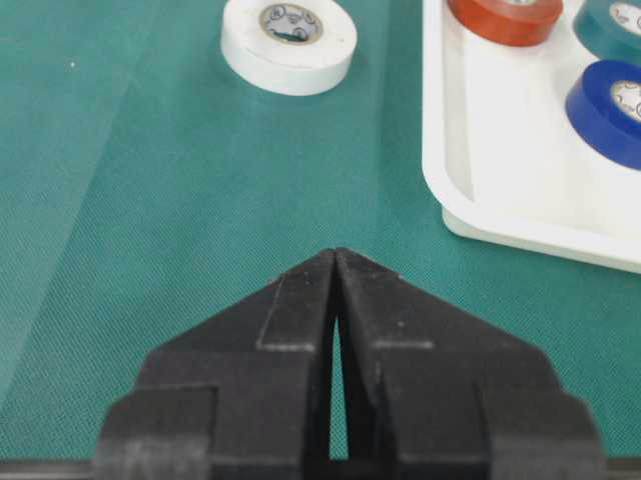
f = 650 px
(1) Could you estimate how far the point at (445, 413) is from the camera?
Solution: Approximately 7.2 centimetres
(2) If I'm looking through this camera, how far away is the point at (577, 428)?
Solution: Approximately 6.9 centimetres
(3) Estimate the true distance between the point at (88, 162) and the point at (213, 306).
Solution: Approximately 8.0 centimetres
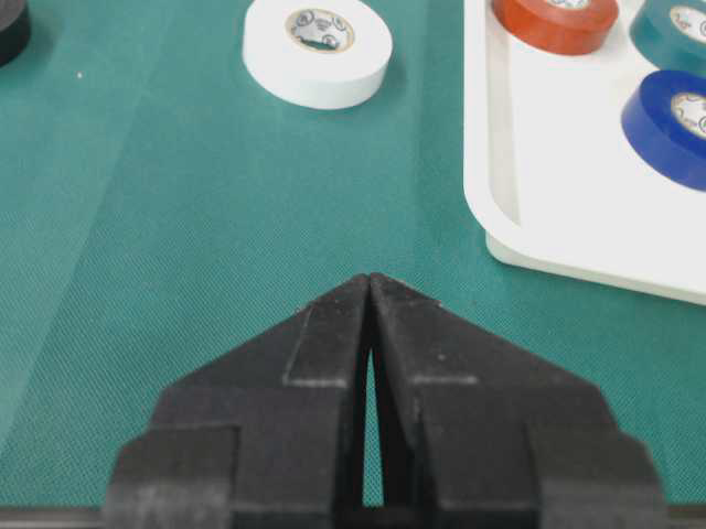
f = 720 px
(4) Could you estimate how far the point at (516, 69) is from the camera?
Solution: Approximately 30.8 centimetres
(5) If I'm looking through this camera, how far away is the point at (614, 377)?
Solution: Approximately 22.0 centimetres
(6) Estimate the true distance between the point at (549, 323) and the point at (516, 69).
Solution: Approximately 13.0 centimetres
